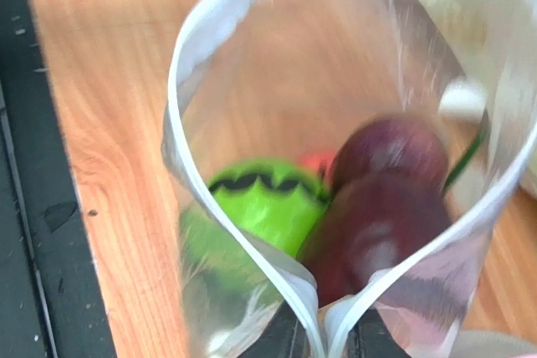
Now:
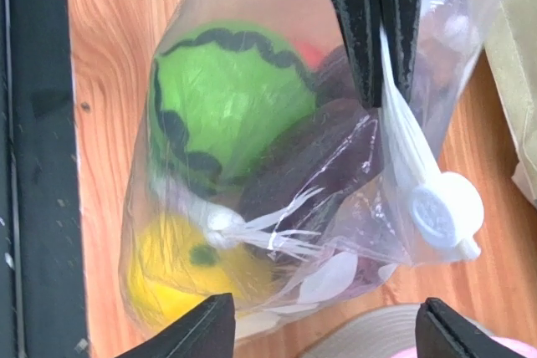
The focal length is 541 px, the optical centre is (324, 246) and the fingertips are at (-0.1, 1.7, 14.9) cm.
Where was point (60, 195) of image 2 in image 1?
[86, 299]
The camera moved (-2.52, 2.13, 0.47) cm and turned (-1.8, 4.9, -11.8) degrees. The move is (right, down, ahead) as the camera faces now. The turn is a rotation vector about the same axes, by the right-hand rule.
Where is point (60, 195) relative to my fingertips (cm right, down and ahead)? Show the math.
Same point in image 1: (86, 299)
Lens distortion: small
Without the rotation = (86, 299) rotated by (1.8, -4.9, 11.8) degrees = (25, 227)
Parallax in x = 25 − 60 = -35 px
Pixels from centre = 25 − 324 = -299 px
Depth = (focal length × move right − pixels from centre × move ahead) / parallax = (541 × (-2.52) − (-299) × 0.47) / (-35) = (-1363.32 − (-140.53)) / (-35) = -1222.79 / (-35) = 34.9 cm
Right of the camera = (x − centre x) × depth / focal length = (60 − 324) × 34.9 / 541 = -17.0 cm
Down from the camera = (y − centre y) × depth / focal length = (195 − 246) × 34.9 / 541 = -3.3 cm
Offset = (right, down, depth) − fingertips = (-17.0, -3.3, 34.9) − (-0.1, 1.7, 14.9) = (-16.9, -5.0, 20.0) cm
Between the fingers? no
